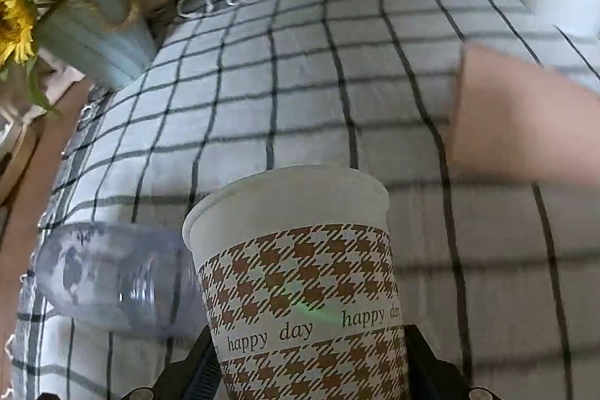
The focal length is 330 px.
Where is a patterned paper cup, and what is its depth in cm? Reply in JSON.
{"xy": [311, 334], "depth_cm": 7.9}
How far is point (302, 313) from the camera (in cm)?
8.0
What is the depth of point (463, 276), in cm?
16.0
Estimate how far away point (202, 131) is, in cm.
26.0
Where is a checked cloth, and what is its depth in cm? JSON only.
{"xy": [305, 92], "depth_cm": 24.4}
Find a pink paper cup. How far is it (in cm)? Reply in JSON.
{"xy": [536, 119], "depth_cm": 12.1}
